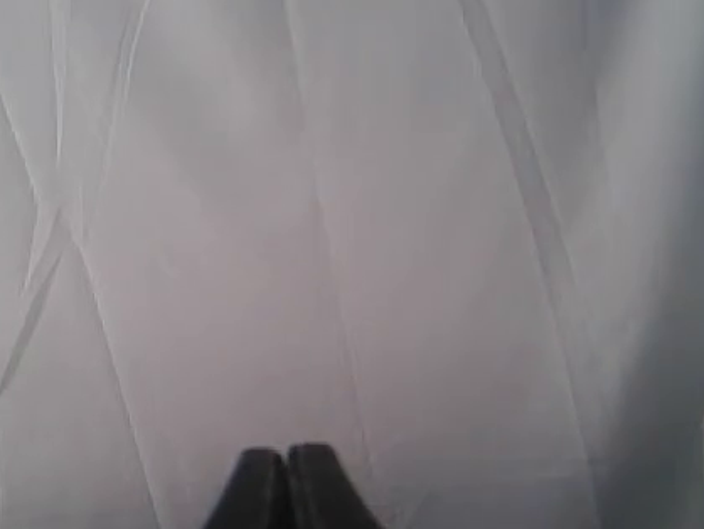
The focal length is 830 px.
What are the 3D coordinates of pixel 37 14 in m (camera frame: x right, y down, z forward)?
(-0.274, -0.218, 0.714)

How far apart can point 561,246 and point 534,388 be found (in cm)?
15.6

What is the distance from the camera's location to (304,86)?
755mm

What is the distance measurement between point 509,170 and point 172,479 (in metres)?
0.489

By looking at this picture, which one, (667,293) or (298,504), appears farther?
(667,293)

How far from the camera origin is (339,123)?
77.2cm

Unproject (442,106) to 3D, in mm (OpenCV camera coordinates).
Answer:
(81, -143, 771)

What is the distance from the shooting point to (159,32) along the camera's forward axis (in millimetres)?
727

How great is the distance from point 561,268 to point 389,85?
25.3cm

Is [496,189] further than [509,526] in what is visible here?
No

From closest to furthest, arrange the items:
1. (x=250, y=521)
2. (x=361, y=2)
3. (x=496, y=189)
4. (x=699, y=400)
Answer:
(x=250, y=521)
(x=361, y=2)
(x=496, y=189)
(x=699, y=400)

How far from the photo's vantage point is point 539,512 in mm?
930

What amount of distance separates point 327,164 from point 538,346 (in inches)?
11.41

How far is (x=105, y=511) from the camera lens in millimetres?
918

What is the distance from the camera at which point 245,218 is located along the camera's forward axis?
804 millimetres

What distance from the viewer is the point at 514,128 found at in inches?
30.85

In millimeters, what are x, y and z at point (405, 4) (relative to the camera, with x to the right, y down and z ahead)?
(45, -224, 730)

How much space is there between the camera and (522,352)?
0.873 meters

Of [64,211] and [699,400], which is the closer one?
[64,211]

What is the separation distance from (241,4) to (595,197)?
1.232 ft

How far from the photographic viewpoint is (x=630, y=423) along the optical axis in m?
0.902

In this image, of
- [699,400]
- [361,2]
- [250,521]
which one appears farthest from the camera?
[699,400]

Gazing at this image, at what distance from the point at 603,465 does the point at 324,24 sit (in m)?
0.548
